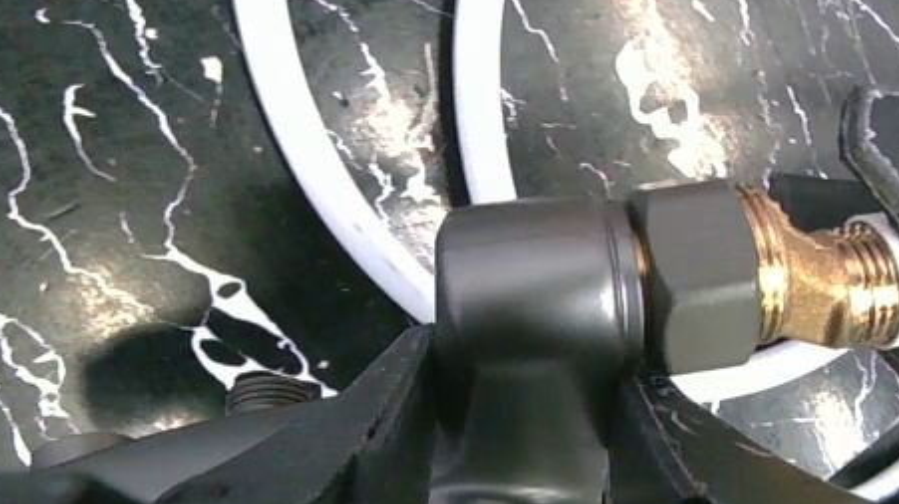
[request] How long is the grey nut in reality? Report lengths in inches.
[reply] approx. 1.0 in
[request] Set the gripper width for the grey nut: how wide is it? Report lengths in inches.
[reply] approx. 0.6 in
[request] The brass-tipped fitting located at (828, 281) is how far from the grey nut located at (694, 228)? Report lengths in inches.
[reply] approx. 0.9 in
